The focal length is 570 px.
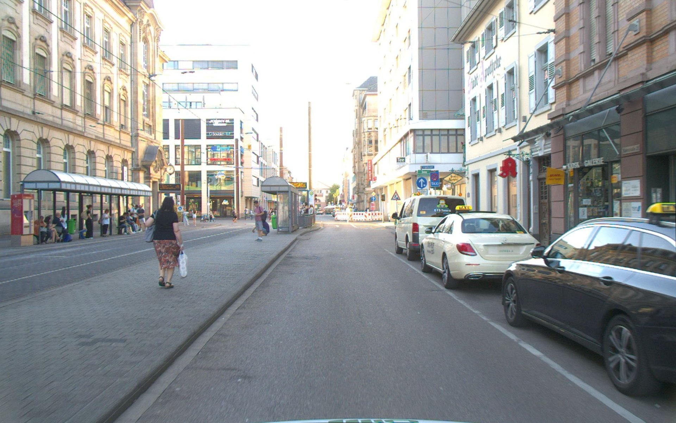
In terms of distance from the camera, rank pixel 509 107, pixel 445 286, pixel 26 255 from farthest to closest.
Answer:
1. pixel 509 107
2. pixel 26 255
3. pixel 445 286

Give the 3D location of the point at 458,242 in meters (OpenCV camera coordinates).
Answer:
(2.22, 0.63, 10.96)

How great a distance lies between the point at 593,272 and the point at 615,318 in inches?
21.6

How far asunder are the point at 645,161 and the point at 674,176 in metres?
0.66

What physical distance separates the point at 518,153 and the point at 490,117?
6.12 meters

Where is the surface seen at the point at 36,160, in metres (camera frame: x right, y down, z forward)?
(-17.51, -2.58, 32.41)

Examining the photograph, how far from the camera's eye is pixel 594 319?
562cm

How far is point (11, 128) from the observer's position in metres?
30.0

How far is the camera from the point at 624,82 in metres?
13.6

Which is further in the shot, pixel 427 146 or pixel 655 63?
pixel 427 146

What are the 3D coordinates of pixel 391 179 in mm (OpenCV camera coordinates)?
(4921, -2727, 58041)

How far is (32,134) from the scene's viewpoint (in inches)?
1260

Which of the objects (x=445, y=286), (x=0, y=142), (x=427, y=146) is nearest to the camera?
(x=445, y=286)

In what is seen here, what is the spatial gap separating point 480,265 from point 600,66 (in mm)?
8078

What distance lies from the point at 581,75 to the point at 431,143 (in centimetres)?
2845

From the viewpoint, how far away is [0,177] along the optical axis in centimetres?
2885

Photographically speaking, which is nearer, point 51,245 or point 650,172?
point 650,172

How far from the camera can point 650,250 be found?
5013 millimetres

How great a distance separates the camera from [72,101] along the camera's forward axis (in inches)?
1477

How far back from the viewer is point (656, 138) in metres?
12.5

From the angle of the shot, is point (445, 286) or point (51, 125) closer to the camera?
point (445, 286)

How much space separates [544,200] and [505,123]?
4.69 metres

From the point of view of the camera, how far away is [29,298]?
9.62 metres
